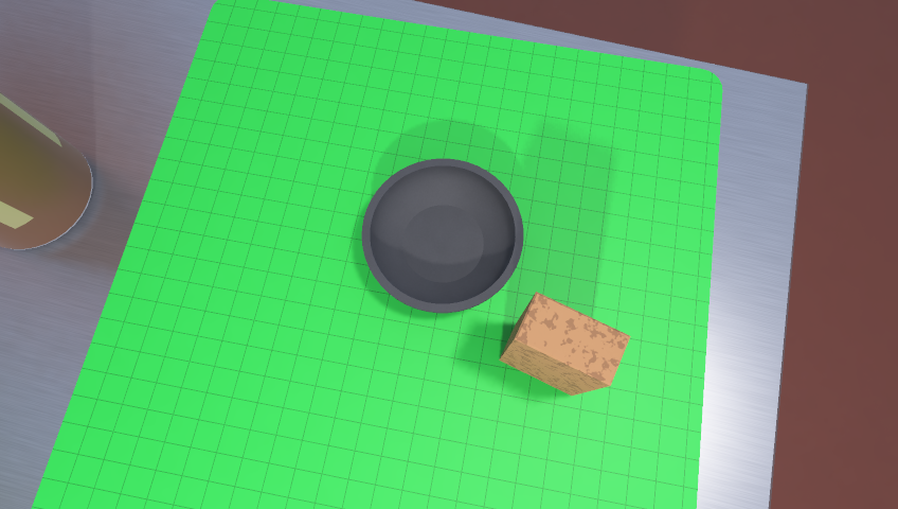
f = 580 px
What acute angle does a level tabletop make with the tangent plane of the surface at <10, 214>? 90 deg
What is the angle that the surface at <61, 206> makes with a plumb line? 0 deg
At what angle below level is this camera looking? 74 deg
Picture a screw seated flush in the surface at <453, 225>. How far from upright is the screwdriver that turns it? 0 deg
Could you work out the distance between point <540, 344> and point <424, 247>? 10.5 cm
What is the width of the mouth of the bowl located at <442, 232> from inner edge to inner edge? 7.3 cm
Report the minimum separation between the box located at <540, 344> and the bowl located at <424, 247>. 1.6 cm
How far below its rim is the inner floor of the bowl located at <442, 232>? 1.8 cm
